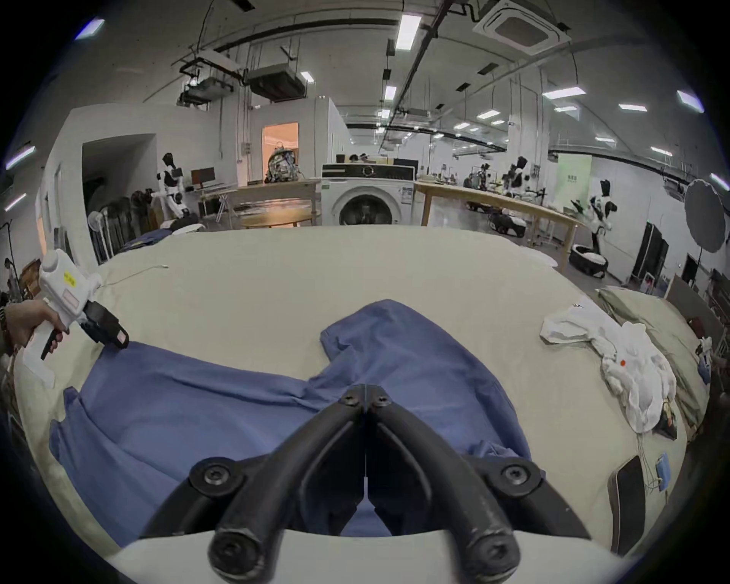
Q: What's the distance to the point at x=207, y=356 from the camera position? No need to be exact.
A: 0.25 m.
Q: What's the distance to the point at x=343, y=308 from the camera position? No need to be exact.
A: 0.36 m.
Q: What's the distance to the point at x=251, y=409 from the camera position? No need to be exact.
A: 0.20 m.
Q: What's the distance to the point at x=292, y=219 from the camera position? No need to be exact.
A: 1.56 m.
